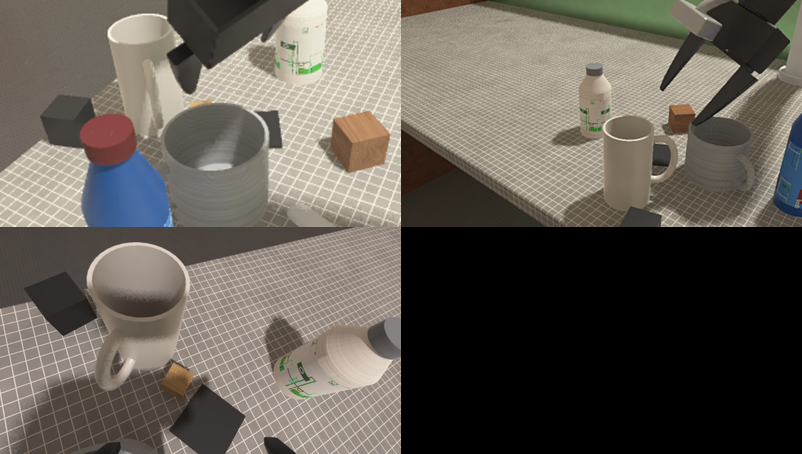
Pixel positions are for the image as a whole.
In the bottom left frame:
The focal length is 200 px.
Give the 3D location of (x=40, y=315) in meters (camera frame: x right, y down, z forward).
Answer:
(-0.180, -0.029, 0.229)

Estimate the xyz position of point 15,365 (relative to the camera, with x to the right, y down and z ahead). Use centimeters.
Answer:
(-18.5, 2.5, 20.4)

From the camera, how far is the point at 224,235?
60.44 inches

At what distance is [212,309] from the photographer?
0.911 ft

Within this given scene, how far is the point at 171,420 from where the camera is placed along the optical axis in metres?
0.212

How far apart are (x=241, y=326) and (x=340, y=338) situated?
124 mm

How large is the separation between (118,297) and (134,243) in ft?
0.180

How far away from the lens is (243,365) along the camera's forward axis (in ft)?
0.831

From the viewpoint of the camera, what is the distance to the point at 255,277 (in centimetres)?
31.9

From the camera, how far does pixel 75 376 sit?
211 millimetres

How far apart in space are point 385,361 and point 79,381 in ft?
0.909

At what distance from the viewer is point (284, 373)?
0.232 m

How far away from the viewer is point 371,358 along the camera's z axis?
0.155 m

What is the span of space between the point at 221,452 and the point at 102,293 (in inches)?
7.34

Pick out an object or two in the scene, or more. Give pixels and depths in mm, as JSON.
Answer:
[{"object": "tile", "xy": [208, 425], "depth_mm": 213}, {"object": "bottle", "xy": [344, 358], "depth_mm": 165}, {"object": "mug", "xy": [137, 294], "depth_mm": 200}, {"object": "block", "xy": [177, 381], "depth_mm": 204}]
